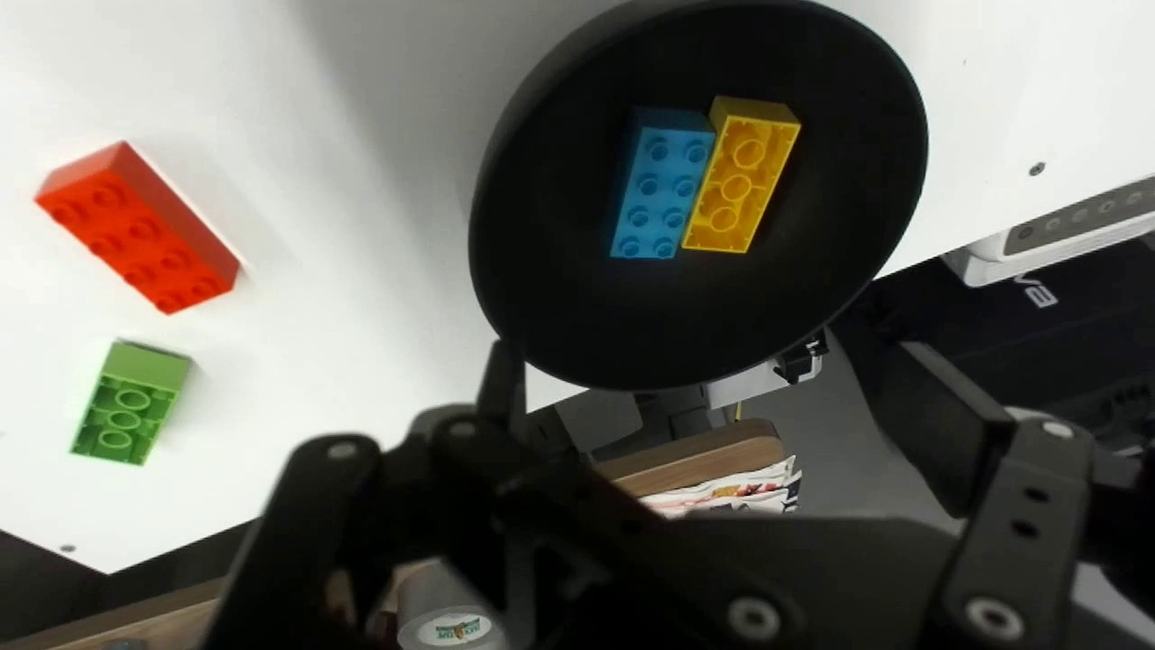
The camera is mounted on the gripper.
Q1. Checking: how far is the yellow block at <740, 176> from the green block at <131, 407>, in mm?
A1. Roughly 291 mm

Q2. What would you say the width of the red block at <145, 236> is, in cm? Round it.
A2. Roughly 4 cm

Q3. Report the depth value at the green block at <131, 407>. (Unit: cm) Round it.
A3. Roughly 31 cm

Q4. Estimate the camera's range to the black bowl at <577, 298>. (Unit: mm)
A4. Roughly 300 mm

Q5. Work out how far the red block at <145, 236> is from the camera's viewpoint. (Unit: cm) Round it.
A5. Roughly 25 cm

